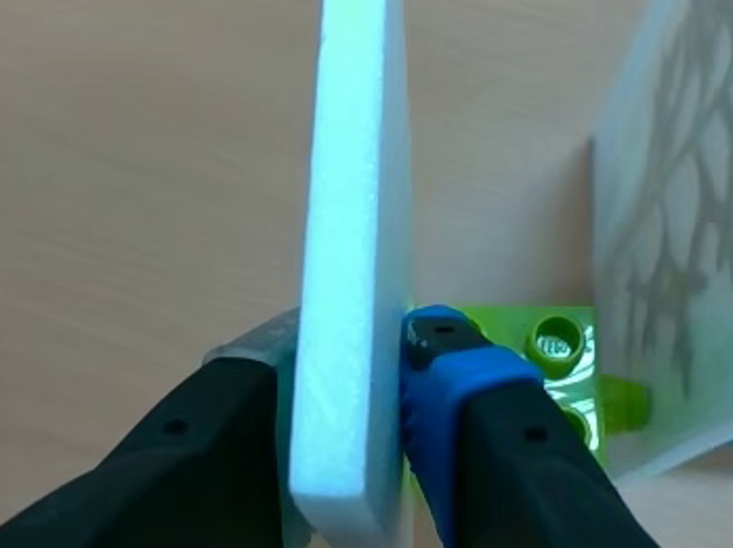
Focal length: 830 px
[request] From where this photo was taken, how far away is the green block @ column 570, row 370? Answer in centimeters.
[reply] roughly 15.7 centimeters
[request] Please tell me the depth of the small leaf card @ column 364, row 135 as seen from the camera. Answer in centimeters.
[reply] roughly 8.9 centimeters
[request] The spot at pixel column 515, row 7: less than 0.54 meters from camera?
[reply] yes
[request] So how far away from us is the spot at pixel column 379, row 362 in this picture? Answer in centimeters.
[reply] roughly 9.1 centimeters
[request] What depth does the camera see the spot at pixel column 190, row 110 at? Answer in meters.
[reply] roughly 0.222 meters
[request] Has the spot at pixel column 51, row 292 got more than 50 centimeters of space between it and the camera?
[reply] no
